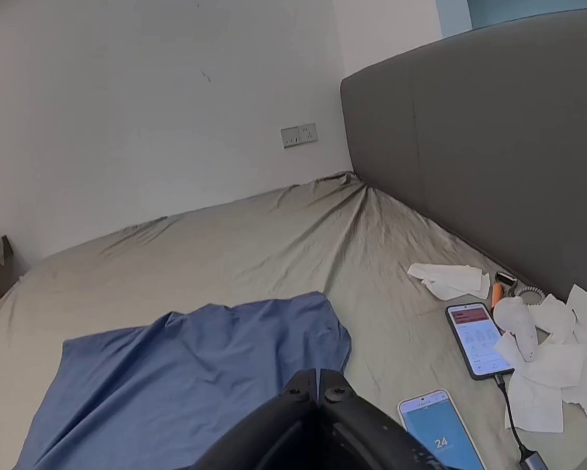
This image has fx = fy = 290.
**Question:** Give me the depth of pixel 308,237.
**Answer:** The camera is 88.5 cm from pixel 308,237.

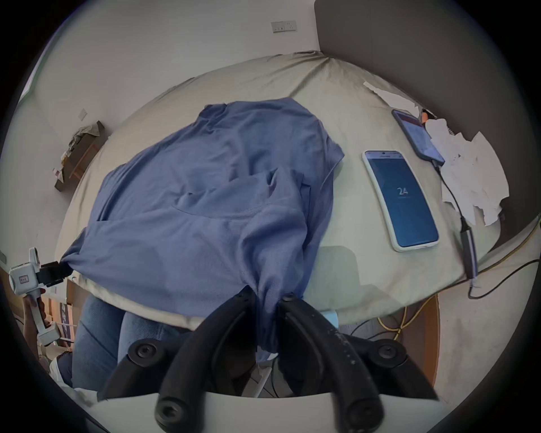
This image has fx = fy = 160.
**Question:** Give me the depth of pixel 179,132.
**Answer:** The camera is 30.9 cm from pixel 179,132.

